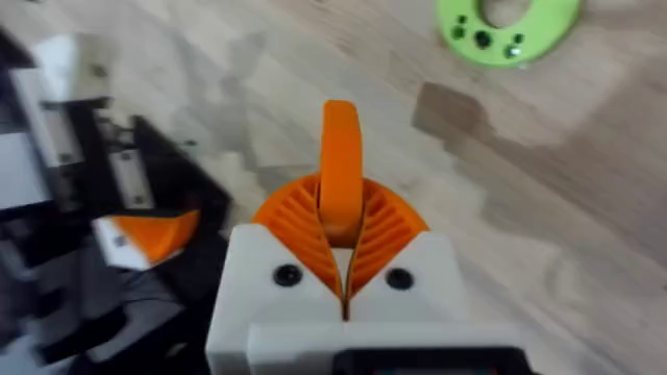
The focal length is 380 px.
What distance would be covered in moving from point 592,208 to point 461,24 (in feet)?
0.54

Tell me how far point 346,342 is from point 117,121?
0.60 meters

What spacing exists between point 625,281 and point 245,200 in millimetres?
385

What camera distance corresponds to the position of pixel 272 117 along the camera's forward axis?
0.42 m

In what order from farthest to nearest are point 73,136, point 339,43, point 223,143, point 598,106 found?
point 223,143 > point 339,43 > point 73,136 > point 598,106

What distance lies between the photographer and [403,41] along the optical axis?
31.9cm

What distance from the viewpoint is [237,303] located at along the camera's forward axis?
5.07 inches

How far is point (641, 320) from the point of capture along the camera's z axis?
27.9 cm

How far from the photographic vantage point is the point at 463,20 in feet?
0.92

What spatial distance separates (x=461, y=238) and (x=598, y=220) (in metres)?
0.10

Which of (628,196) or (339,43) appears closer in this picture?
(628,196)

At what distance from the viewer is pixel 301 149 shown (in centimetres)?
40.8

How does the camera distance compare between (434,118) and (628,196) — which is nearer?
(628,196)

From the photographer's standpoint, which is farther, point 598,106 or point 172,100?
point 172,100

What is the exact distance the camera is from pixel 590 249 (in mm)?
285

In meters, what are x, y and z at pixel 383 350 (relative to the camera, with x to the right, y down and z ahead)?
(0.012, 0.046, 0.105)

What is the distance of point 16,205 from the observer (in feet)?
0.93

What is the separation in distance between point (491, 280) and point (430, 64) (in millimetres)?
194

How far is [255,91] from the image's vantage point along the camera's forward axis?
0.42 meters

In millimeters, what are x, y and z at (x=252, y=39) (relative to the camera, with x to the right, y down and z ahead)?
(-90, -151, 400)

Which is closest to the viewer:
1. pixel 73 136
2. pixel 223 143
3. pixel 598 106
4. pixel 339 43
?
pixel 598 106

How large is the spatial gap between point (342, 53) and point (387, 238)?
0.24 m

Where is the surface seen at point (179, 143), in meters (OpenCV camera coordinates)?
(-0.215, -0.054, 0.517)
